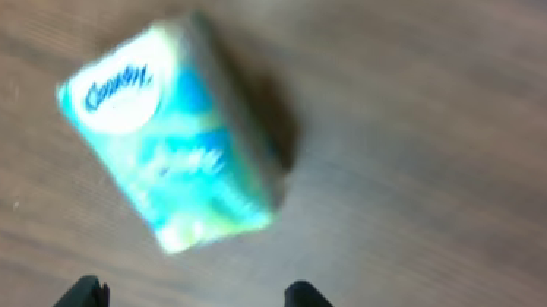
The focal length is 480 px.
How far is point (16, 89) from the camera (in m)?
0.201
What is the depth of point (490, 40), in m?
0.138
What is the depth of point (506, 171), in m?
0.153
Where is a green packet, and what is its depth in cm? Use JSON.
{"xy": [155, 108], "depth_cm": 14.5}
